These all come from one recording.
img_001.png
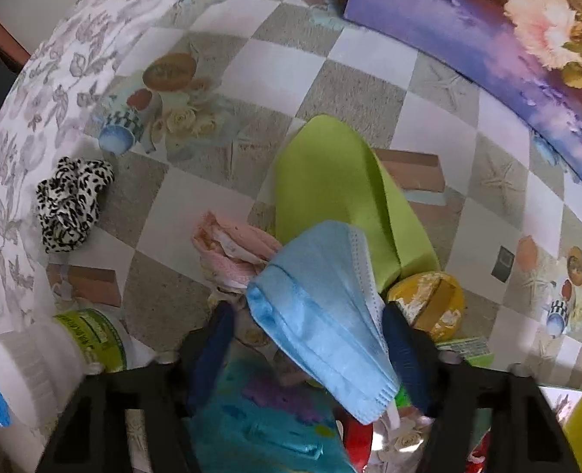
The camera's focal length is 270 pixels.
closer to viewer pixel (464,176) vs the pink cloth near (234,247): The pink cloth near (234,247).
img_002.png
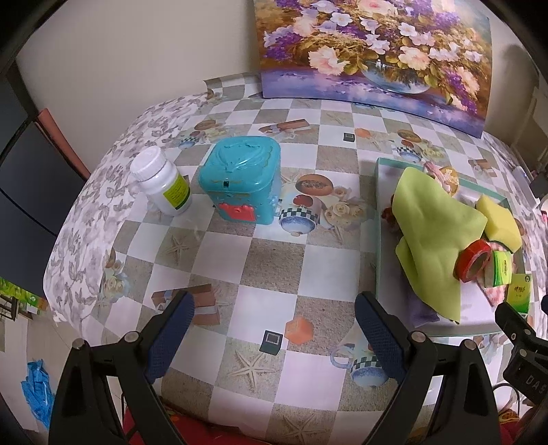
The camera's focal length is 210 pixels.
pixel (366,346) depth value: 18 centimetres.
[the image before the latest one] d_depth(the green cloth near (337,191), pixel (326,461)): 8 centimetres.
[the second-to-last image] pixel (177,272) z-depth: 16 centimetres.
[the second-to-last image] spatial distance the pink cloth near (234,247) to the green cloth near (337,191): 7 centimetres.
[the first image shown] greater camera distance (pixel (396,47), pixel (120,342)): Pixel (396,47).
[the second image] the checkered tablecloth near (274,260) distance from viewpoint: 24 centimetres.
